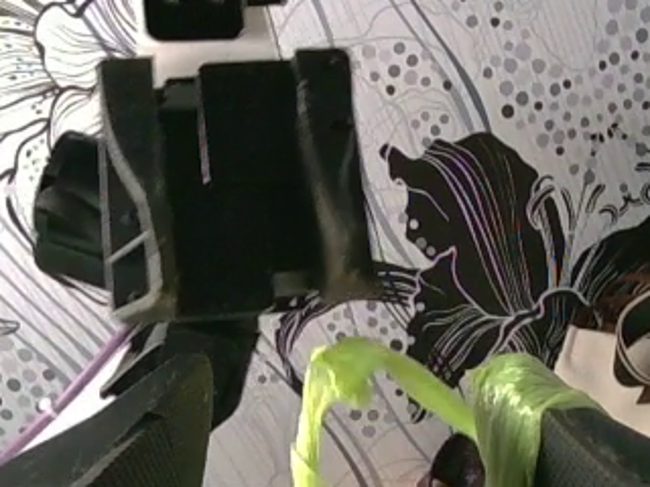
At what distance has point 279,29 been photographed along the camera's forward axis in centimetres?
77.2

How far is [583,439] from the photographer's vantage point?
0.310ft

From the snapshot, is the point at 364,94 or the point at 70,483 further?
the point at 364,94

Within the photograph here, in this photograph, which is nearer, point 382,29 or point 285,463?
point 382,29

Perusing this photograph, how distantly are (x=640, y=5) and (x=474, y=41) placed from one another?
185 mm

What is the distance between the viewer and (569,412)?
0.344 feet

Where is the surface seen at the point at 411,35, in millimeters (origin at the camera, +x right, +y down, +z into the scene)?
(87, -208, 794)

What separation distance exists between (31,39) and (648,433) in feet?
2.306

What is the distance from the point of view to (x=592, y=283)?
91.9cm

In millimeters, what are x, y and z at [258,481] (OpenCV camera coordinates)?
(-78, 283, 928)

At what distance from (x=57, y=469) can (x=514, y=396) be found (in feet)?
0.221

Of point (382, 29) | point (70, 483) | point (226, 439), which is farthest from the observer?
point (226, 439)

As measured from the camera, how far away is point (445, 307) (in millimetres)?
898

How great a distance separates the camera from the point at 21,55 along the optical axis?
0.741 metres

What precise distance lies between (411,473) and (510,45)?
0.514 meters

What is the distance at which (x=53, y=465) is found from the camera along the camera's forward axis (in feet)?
0.296

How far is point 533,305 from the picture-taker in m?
0.916

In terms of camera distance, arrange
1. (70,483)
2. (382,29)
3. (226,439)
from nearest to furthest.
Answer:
(70,483)
(382,29)
(226,439)

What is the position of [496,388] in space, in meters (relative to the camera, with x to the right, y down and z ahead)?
(0.029, 0.025, 0.133)

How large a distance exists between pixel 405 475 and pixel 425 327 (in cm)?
19.6

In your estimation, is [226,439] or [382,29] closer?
[382,29]

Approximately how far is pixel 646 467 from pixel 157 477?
0.063 meters

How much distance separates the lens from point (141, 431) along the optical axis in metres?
0.102
